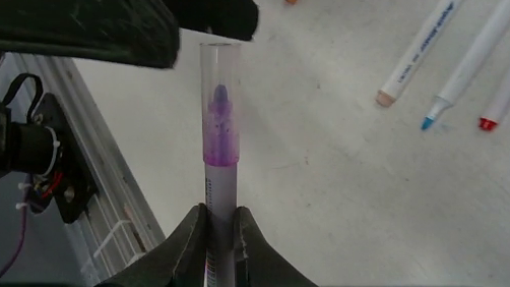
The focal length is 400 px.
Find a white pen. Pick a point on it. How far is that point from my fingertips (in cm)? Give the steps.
Where the fingertips would meet: at (222, 215), depth ≈ 14.9 cm
White pen: at (219, 268), depth ≈ 14.3 cm
Ahead = object depth - fingertip depth = 14.3 - 14.9 = -0.6 cm
Right of the fingertips ≈ -0.1 cm
Down from the fingertips ≈ 1.8 cm
Total distance = √(ahead² + right² + down²) = √((-0.6)² + (-0.1)² + 1.8²) = 1.9 cm
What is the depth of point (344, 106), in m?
0.29
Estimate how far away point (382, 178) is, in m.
0.26
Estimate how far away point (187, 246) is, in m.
0.10
